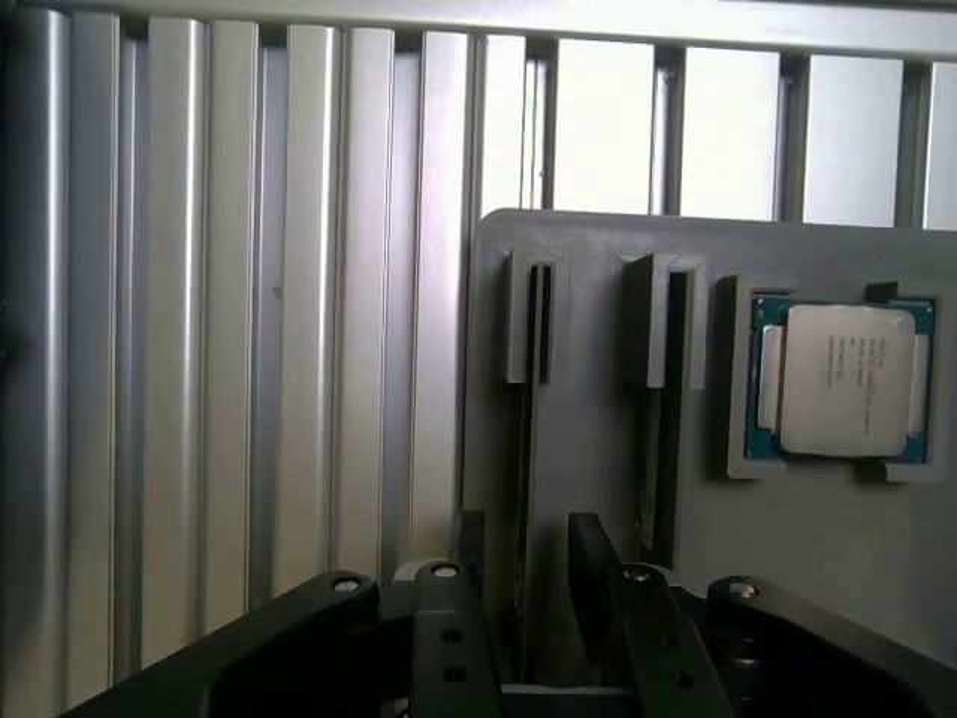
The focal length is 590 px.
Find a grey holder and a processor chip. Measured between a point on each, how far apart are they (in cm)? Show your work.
Grey holder: at (583, 299), depth ~ 17.4 cm
Processor chip: at (832, 376), depth ~ 16.3 cm
Gap across the image ~ 7.1 cm
Depth gap = 17.4 - 16.3 = 1.1 cm
Distance = sqrt(gap across the image**2 + depth gap**2) = sqrt(7.1**2 + 1.1**2) = 7.2 cm
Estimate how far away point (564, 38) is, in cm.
17.8
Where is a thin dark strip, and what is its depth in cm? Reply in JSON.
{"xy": [525, 449], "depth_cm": 16.3}
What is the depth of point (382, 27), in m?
0.176
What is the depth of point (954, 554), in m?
0.181
